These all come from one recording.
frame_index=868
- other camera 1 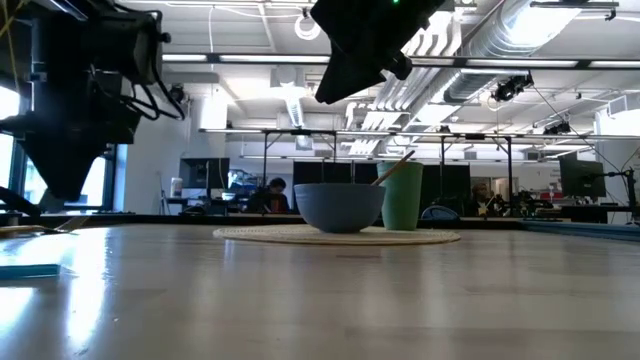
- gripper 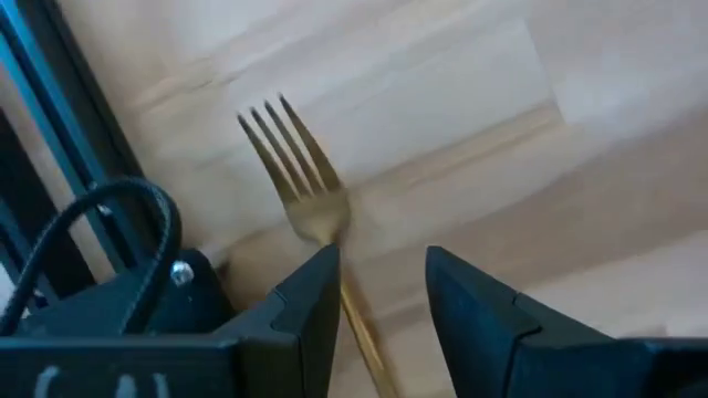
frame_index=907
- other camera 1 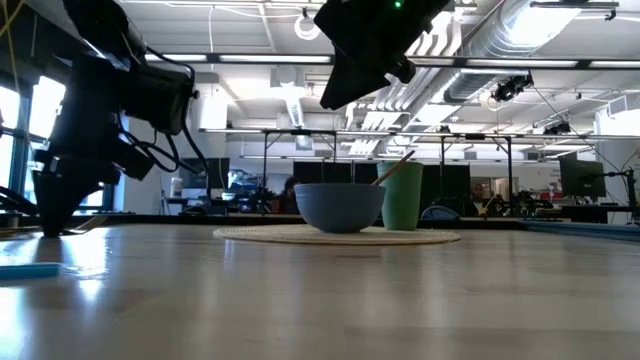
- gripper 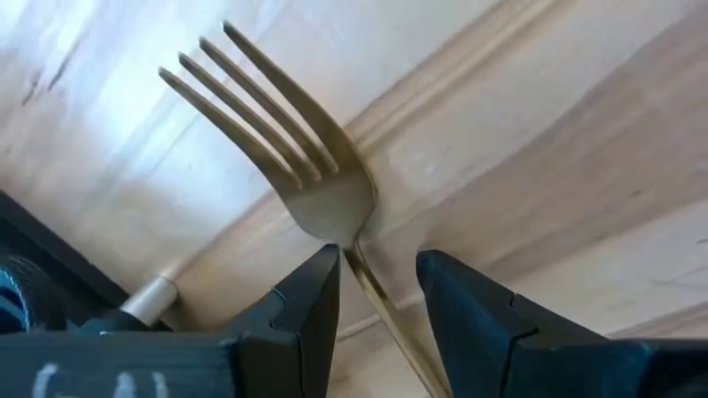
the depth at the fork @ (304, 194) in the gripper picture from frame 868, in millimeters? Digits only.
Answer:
164
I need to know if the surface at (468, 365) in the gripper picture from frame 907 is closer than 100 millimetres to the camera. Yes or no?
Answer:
Yes.
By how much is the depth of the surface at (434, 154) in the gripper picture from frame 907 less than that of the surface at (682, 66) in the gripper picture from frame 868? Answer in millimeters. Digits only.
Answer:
31
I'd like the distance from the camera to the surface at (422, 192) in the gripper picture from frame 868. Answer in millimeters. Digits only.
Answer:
156
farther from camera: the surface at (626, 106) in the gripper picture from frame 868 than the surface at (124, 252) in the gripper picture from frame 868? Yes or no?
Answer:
No.
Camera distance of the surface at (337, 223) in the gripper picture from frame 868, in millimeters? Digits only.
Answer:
164
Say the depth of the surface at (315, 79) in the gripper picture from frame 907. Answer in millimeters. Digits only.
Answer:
99
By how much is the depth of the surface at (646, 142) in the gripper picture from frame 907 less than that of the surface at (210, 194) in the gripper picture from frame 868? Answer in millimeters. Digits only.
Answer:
80
